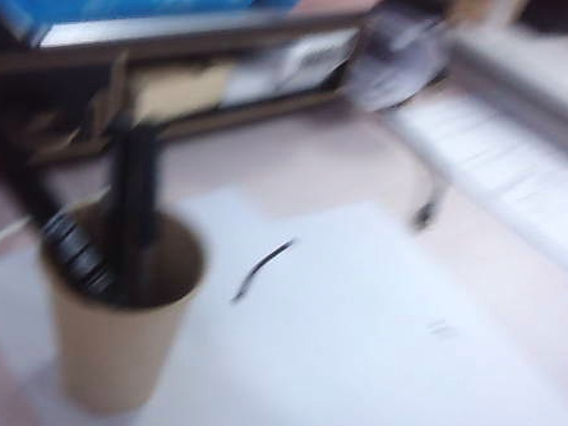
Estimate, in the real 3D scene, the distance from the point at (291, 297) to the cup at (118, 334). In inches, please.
6.6 inches
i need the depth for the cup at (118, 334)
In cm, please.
24.3 centimetres
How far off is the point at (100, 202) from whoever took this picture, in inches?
10.8 inches
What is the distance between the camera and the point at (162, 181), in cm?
45.2 centimetres
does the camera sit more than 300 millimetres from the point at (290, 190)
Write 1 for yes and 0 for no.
1
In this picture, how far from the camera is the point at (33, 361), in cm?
30.6 centimetres
